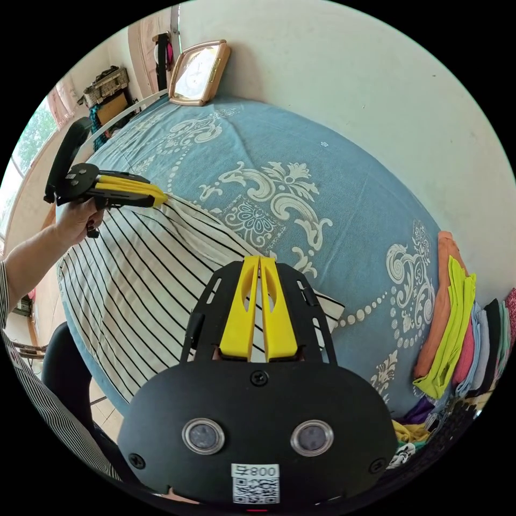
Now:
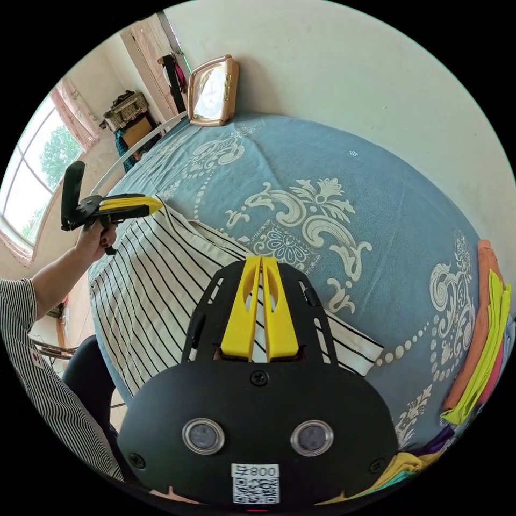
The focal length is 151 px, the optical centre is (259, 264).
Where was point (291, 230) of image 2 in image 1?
[260, 205]
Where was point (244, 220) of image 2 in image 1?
[217, 193]
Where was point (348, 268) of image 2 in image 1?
[311, 239]
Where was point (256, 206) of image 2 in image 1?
[229, 182]
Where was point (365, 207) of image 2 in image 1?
[329, 190]
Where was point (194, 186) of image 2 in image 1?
[168, 161]
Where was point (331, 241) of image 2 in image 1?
[296, 215]
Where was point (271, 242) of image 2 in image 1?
[242, 213]
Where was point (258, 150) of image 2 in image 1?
[235, 132]
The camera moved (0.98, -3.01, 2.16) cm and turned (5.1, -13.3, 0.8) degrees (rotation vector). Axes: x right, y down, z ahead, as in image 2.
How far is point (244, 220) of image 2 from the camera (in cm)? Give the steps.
Same point in image 1: (217, 193)
Lens distortion: too large to triangulate
Estimated depth ≈ 27.9 cm
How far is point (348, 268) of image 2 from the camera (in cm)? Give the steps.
Same point in image 1: (311, 239)
Lens distortion: too large to triangulate
Estimated depth ≈ 21.0 cm
